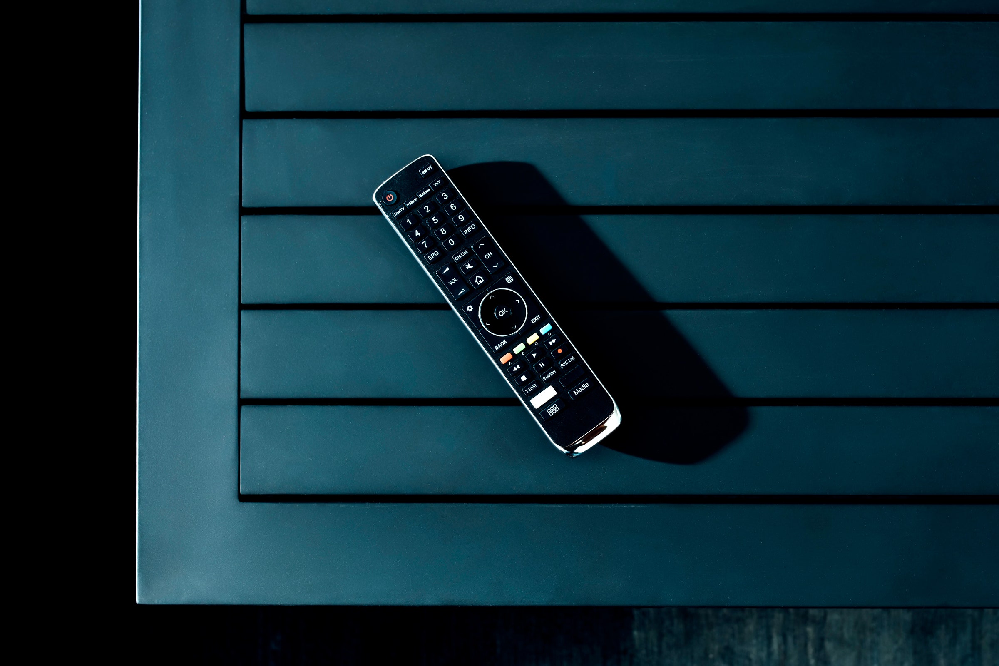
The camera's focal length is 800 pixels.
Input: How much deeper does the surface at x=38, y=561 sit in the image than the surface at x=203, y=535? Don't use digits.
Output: eight centimetres
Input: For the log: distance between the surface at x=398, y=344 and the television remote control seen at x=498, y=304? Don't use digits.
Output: seven centimetres
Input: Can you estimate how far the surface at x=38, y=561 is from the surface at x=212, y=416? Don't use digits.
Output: twenty-one centimetres
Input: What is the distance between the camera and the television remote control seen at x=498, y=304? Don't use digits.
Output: forty-nine centimetres
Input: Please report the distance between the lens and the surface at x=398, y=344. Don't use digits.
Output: fifty-one centimetres
